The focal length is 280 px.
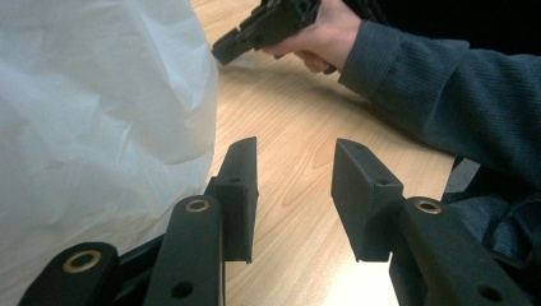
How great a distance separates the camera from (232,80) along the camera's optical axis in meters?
0.36

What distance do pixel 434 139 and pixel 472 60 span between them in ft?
0.30

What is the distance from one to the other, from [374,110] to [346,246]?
0.20m

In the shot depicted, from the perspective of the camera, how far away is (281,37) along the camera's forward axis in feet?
0.92

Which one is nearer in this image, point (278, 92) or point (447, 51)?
point (447, 51)

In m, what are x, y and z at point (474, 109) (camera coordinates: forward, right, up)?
(0.286, 0.211, 0.046)

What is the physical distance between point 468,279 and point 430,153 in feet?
1.08

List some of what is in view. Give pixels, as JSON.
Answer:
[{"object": "white bag", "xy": [96, 109]}]

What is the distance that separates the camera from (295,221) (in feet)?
0.83

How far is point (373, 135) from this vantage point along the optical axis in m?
0.34

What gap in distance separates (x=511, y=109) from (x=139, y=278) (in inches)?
13.82

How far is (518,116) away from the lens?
10.77 inches

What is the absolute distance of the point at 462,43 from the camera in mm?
287

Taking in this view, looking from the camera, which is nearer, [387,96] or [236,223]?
[236,223]

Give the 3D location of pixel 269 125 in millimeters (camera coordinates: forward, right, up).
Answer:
(323, -1, 32)

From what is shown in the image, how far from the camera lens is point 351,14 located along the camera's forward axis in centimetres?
29.9

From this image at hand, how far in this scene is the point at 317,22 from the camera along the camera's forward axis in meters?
0.29
